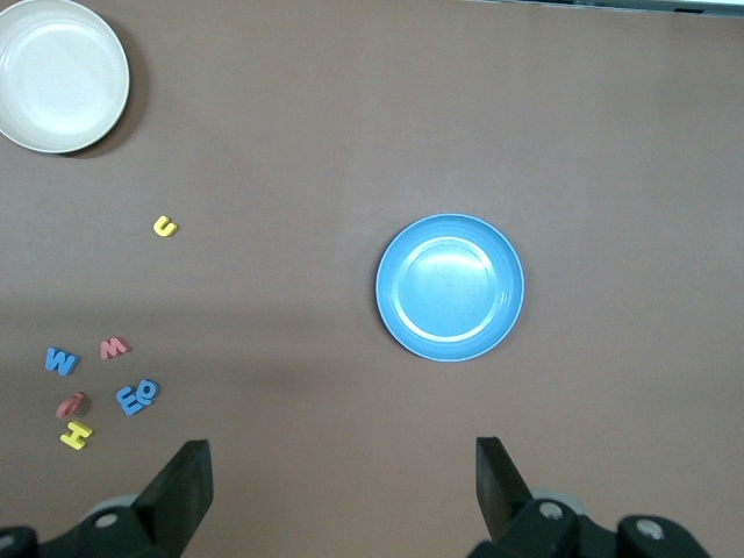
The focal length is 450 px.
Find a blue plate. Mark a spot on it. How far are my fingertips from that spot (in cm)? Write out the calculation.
Where the fingertips would meet: pixel (344, 444), depth ≈ 16.4 cm
Blue plate: pixel (450, 278), depth ≈ 61.5 cm
Forward = object depth - fingertip depth = 61.5 - 16.4 = 45.1 cm
Right of the fingertips ≈ 11.4 cm
Down from the fingertips ≈ -6.3 cm
Total distance = √(forward² + right² + down²) = √(45.1² + 11.4² + (-6.3)²) = 46.9 cm
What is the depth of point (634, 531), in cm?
9.5
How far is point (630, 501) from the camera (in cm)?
63.5
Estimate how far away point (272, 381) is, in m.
0.625
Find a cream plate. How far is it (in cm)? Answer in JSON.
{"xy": [63, 58], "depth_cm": 59.8}
